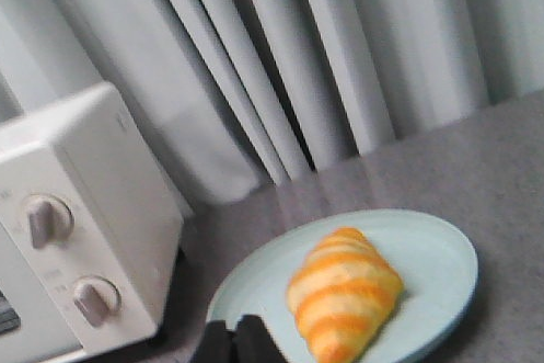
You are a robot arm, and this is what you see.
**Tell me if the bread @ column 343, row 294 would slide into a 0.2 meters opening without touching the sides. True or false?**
true

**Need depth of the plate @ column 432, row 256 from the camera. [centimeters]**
41.1 centimeters

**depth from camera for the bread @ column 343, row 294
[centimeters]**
36.2 centimeters

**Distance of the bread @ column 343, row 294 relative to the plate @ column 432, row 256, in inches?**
3.7 inches

